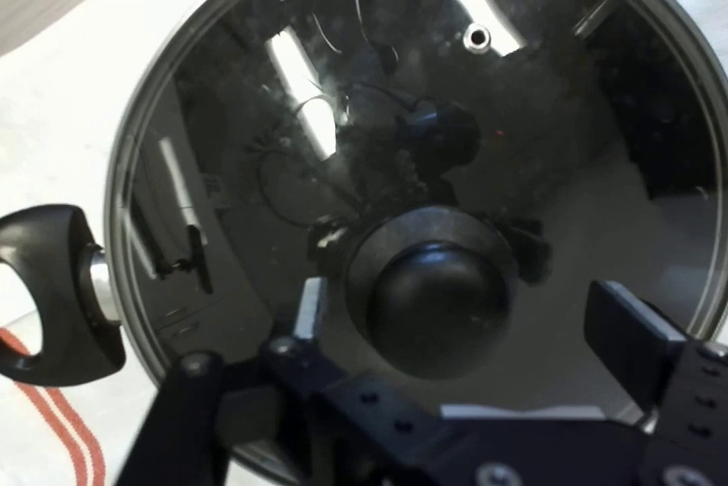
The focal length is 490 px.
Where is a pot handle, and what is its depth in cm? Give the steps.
Pixel: (39, 240)
Opposite edges: (10, 215), (51, 386)
Apparent span = sqrt((51 - 10)^2 + (386 - 215)^2) = 176 px
Actual span: about 8.2 cm
Depth = focal length * actual span / apparent span = 490 * 8.2 / 176 = 22.8 cm
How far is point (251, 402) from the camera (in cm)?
11.0
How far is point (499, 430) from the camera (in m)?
0.09
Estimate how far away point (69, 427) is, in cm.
36.8
